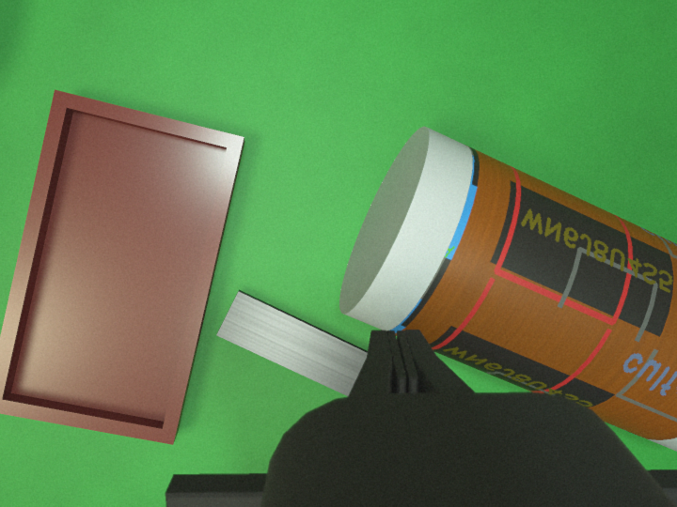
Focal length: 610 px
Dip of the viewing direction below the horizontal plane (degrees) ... 82
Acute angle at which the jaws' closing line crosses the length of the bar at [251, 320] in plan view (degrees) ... 27
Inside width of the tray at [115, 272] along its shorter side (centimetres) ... 5.6
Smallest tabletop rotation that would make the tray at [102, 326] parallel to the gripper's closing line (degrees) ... 76
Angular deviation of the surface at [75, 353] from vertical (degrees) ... 90
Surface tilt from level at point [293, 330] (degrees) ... 0
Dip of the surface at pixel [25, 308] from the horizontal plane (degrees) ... 87
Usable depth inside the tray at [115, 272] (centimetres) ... 0.8
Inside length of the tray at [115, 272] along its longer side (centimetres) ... 10.5
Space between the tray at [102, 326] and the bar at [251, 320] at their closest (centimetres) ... 0.6
